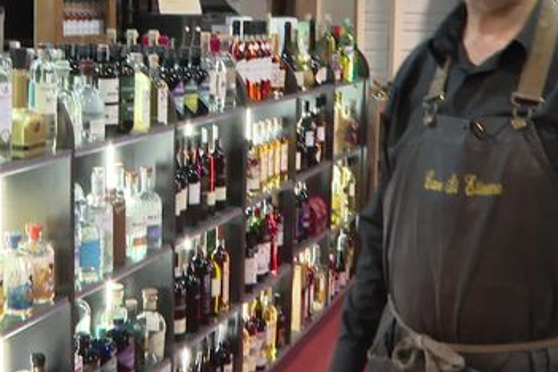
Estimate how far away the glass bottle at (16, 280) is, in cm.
252.1
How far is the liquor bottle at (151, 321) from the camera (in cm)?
330.3
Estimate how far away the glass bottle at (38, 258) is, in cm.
260.2
